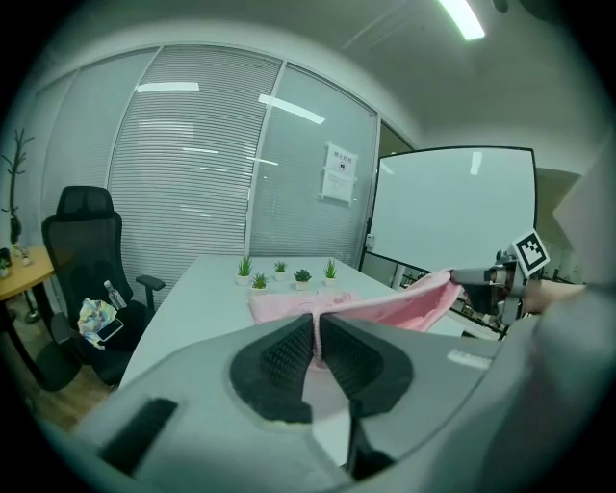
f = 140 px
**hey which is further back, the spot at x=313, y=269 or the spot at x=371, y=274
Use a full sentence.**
Comparing how far the spot at x=313, y=269 and the spot at x=371, y=274 are from the camera, the farther is the spot at x=371, y=274.

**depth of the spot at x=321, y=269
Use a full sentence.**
The distance between the camera and the spot at x=321, y=269 comes out to 35.8 in.

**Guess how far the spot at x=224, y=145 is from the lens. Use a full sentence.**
The range from the camera to the spot at x=224, y=145 is 29.6 in.

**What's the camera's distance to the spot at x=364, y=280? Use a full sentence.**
The spot at x=364, y=280 sits 31.6 in from the camera.

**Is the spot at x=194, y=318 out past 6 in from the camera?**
Yes.

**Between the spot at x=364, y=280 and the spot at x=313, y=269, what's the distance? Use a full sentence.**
The real-world distance between the spot at x=364, y=280 and the spot at x=313, y=269 is approximately 12.3 in.

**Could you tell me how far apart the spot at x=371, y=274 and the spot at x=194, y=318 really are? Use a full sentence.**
The estimated distance from the spot at x=194, y=318 to the spot at x=371, y=274 is 72.8 in.

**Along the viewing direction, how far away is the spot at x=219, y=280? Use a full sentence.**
The z-distance from the camera to the spot at x=219, y=280 is 22.0 in.

